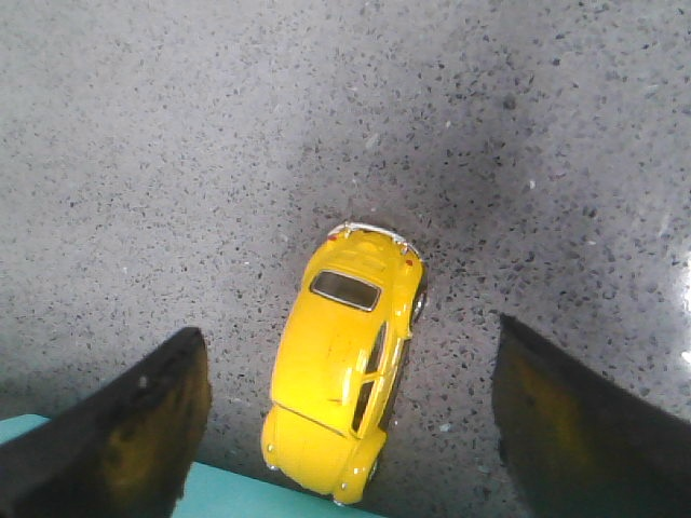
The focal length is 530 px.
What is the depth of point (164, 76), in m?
0.263
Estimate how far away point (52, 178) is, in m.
0.293
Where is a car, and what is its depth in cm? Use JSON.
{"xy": [361, 299], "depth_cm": 18.8}
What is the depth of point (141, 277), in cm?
26.9
